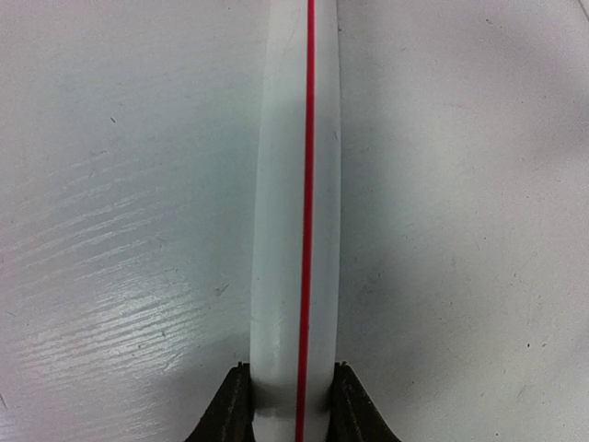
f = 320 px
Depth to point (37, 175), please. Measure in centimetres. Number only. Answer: 9.1
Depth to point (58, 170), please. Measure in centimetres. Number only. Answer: 9.3
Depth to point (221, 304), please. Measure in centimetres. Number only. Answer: 10.0
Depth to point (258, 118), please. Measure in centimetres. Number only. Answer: 10.9
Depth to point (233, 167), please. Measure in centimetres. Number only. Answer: 10.5
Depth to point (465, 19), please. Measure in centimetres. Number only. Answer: 14.1
